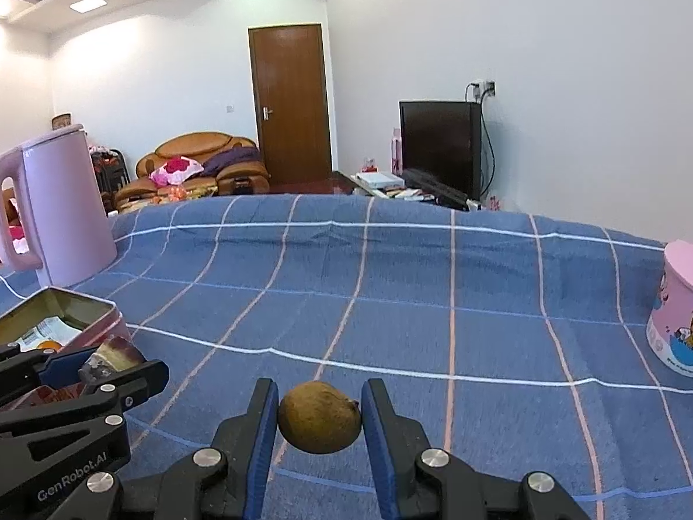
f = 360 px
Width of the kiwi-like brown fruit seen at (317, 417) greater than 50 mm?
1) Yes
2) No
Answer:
2
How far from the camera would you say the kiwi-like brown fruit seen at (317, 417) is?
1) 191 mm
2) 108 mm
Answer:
2
